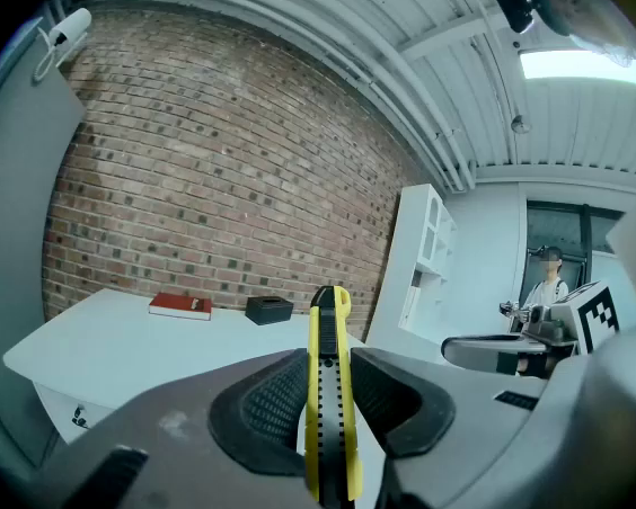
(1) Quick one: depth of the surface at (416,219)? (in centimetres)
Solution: 120
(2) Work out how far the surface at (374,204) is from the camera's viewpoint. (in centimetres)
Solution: 127
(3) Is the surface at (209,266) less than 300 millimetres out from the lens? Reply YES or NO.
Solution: NO
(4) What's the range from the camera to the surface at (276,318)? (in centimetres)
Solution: 76
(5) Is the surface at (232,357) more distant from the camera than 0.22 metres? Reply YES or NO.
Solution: YES
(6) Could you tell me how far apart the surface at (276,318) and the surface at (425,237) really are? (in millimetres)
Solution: 1229
